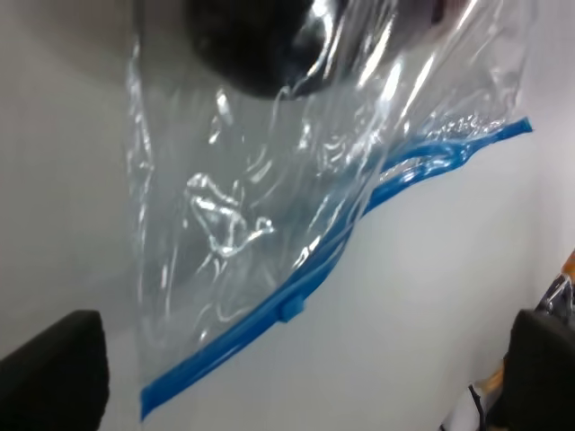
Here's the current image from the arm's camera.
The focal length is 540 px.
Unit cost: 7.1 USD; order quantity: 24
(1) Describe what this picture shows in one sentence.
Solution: A clear plastic bag with a blue zip closure and a dark, shiny object at its top lies on a pale surface, with black gripper fingers at the lower corners and part of a shiny orange, black and white item at the right edge.
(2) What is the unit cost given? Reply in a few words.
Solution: 7.1 USD
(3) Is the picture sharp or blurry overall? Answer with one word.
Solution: Blurry
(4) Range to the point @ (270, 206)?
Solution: 0.227 m
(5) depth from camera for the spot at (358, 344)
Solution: 0.303 m
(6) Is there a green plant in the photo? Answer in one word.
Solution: No
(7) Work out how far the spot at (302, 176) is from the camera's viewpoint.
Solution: 0.240 m
